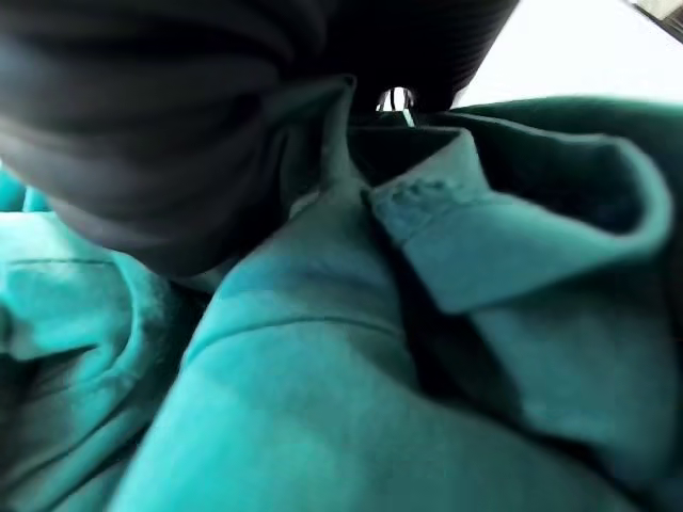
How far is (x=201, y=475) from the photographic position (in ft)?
0.143

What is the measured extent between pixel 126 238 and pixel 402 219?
0.211 ft

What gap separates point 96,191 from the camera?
67 millimetres

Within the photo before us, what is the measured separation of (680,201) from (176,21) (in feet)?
0.309

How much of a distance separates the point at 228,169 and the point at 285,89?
0.80 inches

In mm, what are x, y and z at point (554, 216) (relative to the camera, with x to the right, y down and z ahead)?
(34, -8, 50)

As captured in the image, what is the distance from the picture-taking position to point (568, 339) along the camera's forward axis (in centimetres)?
4.8

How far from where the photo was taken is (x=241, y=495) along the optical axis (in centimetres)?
4.3

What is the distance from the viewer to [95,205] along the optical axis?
7.2 cm

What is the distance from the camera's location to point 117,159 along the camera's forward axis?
2.44 inches

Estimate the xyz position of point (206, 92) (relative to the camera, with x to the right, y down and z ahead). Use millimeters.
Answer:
(-22, -33, 61)

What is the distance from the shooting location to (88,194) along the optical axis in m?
0.069

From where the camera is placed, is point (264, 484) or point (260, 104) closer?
point (264, 484)

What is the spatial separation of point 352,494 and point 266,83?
7.3 cm

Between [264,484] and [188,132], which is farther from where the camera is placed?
[188,132]

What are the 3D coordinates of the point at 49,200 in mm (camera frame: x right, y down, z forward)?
(-66, -17, 81)

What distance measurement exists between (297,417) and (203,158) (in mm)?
54

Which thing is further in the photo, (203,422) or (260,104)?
(260,104)

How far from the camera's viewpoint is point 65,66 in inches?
2.41

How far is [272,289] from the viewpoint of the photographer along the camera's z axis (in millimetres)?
56
